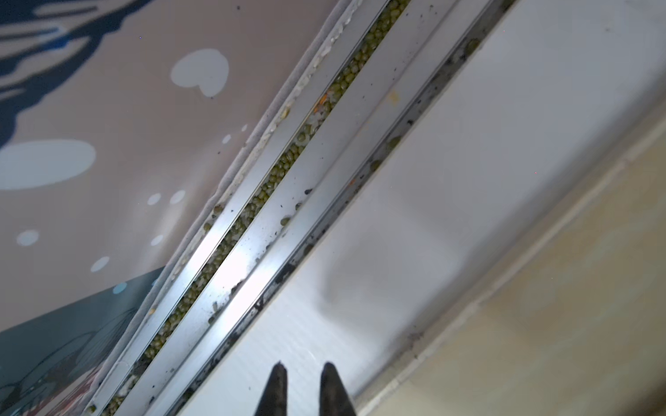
Q: i need the depth for the spot at <382, 29>
(Unit: cm)
A: approx. 15.0 cm
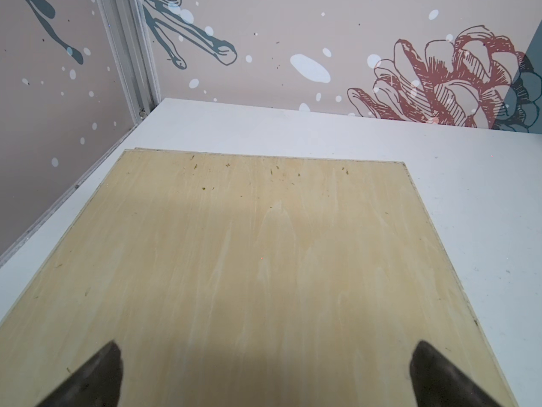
Q: i need the depth for the spot at <468, 309>
(Unit: cm)
A: approx. 19.7 cm
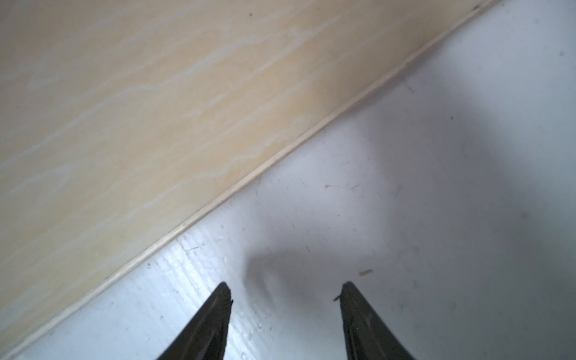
Q: i need the depth for the spot at <439, 73>
(Unit: cm)
A: approx. 12.2 cm
